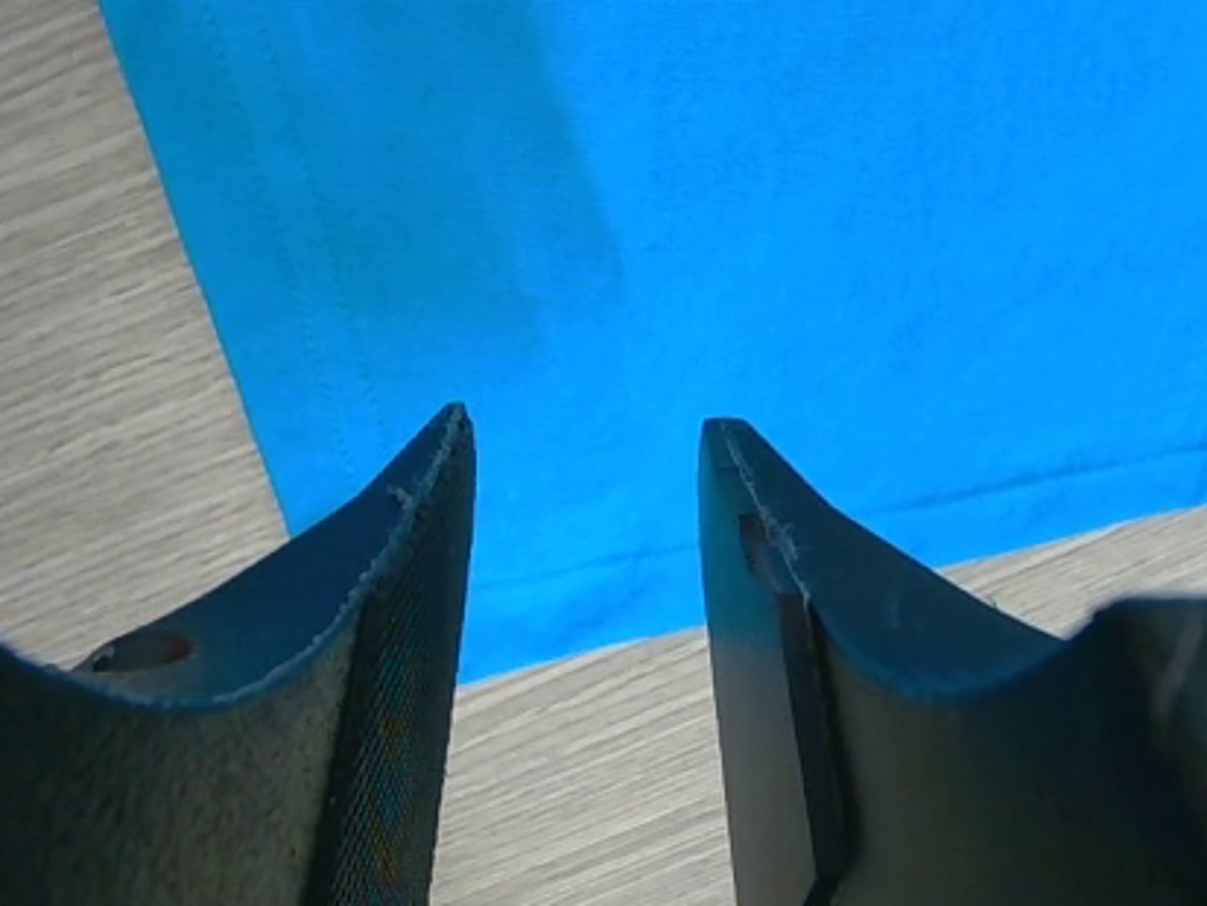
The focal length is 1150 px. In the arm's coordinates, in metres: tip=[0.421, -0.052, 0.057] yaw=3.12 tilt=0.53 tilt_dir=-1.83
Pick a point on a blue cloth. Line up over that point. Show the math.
Blue cloth: pixel (957, 36)
Going straight down, the gripper lands at: (559, 316)
Offset right in the image ≈ 0.062 m
Offset up in the image ≈ 0.044 m
Image right, in the arm's axes = (cos(yaw), sin(yaw)) = (cos(3.12), sin(3.12)) = (-1.000, 0.022)
Image up, in the arm's axes = (-sin(yaw), cos(yaw)) = (-0.022, -1.000)
Move = offset right · image right + offset up · image up = 0.062 · (-1.000, 0.022) + 0.044 · (-0.022, -1.000) = (-0.063, -0.043) m
Goal = tip + move = (0.421, -0.052) + (-0.063, -0.043) = (0.358, -0.095) m
Length of the move = √((-0.063)² + (-0.043)²) = 0.076 m
Lined up before the move (within 0.02 m)? 0.076 ≥ 0.02, so no
